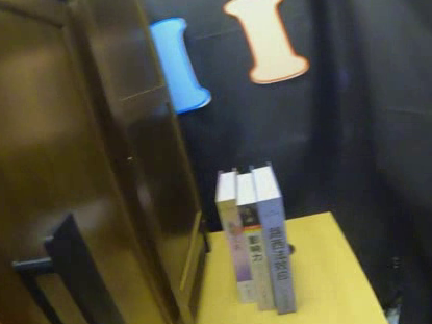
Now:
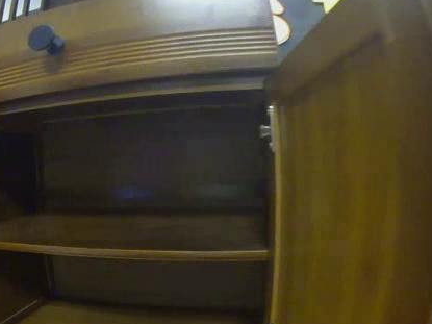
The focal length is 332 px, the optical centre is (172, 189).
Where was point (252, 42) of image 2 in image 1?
out of view
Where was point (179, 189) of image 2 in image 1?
hidden
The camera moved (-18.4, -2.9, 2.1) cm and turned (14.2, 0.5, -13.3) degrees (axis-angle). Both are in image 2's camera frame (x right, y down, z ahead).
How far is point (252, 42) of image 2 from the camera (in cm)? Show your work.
Match in image 1: out of view, so can't triangulate
Depth by eye ≈ 34.9 cm
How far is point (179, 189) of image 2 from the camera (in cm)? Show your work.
Match in image 1: hidden, so can't triangulate
Depth by eye ≈ 68.7 cm
